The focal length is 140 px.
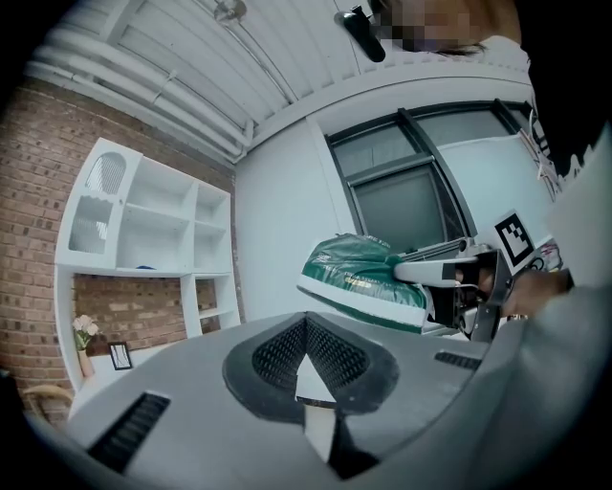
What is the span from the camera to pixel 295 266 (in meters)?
1.085

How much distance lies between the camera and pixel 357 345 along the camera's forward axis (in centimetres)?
6.4

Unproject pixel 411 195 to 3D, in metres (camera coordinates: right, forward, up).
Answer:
(0.942, 1.094, 0.438)

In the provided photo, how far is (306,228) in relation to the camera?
1.081m

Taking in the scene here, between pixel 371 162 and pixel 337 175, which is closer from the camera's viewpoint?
pixel 337 175

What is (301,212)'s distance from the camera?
1.112 m

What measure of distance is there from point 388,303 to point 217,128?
5.866 feet

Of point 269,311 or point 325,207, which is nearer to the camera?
point 325,207

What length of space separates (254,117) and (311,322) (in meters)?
1.959

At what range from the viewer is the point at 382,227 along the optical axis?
1195mm

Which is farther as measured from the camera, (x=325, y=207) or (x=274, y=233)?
(x=274, y=233)

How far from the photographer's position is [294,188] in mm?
1175

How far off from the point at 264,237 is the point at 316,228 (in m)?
0.488

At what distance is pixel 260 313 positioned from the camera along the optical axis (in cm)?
118.2

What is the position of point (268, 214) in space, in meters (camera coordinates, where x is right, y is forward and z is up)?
(-0.343, 1.259, 0.266)

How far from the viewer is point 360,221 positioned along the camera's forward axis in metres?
1.266

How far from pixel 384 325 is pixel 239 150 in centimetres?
173.7
